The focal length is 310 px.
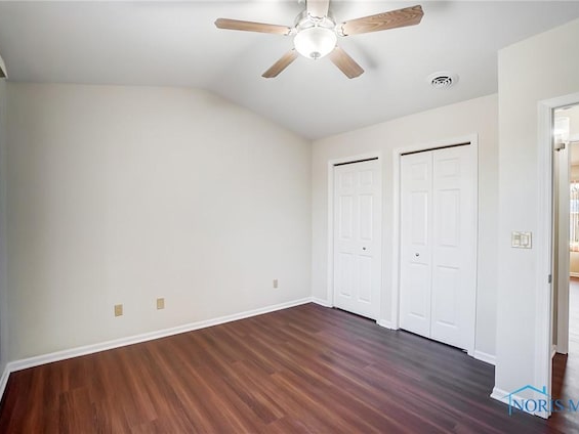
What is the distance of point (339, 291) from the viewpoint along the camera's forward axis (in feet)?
14.1

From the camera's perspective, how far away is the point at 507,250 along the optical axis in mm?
2191

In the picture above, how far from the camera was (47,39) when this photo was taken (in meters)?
2.23

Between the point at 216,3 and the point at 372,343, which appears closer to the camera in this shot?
the point at 216,3

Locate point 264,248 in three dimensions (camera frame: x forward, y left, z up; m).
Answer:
(4.17, 0.34, -0.43)

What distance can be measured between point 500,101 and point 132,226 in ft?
11.3

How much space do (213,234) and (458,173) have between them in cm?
277

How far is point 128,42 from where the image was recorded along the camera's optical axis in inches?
94.9

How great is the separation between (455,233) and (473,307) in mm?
716

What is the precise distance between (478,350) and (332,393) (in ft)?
5.03

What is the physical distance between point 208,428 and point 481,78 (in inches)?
131

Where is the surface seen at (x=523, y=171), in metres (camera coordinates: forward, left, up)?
(2.10, -1.60, 0.31)

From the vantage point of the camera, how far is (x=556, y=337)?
2.96m

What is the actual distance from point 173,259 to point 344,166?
8.20 ft

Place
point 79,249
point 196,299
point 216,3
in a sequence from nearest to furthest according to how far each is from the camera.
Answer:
1. point 216,3
2. point 79,249
3. point 196,299

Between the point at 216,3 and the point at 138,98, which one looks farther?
the point at 138,98

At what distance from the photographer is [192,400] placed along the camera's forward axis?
2.23 meters

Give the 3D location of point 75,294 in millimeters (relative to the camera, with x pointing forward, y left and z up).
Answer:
(2943, 2063, -745)

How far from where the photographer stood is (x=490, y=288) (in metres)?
2.81

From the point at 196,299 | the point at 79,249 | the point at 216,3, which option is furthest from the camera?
the point at 196,299

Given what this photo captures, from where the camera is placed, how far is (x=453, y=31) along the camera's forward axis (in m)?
2.15

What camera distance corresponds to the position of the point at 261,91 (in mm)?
3447

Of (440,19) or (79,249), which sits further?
(79,249)
